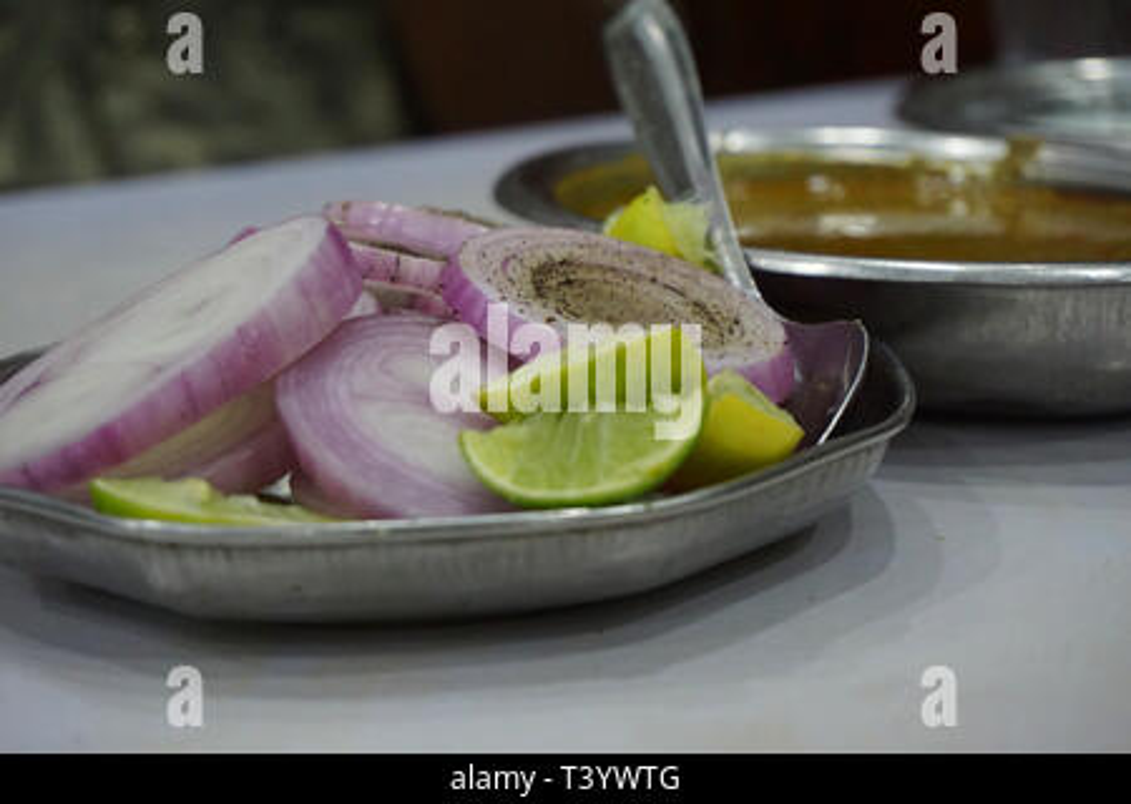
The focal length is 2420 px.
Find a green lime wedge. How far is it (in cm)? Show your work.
Location: (192, 503)
Edges: (91, 493), (330, 521)
Apparent size = sqrt((330 - 91)^2 + (521 - 493)^2) = 241 px
Physical size ≈ 4.0 cm
Depth = focal length * physical size / apparent size = 2420 * 4.0 / 241 = 40.2 cm
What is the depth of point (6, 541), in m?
0.41
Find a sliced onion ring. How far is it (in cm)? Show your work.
Location: (617, 297)
Edges: (456, 257), (787, 342)
Apparent size = sqrt((787 - 456)^2 + (342 - 257)^2) = 342 px
Physical size ≈ 6.6 cm
Depth = focal length * physical size / apparent size = 2420 * 6.6 / 342 = 46.7 cm
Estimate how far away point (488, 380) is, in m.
0.43
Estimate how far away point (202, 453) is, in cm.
42.3
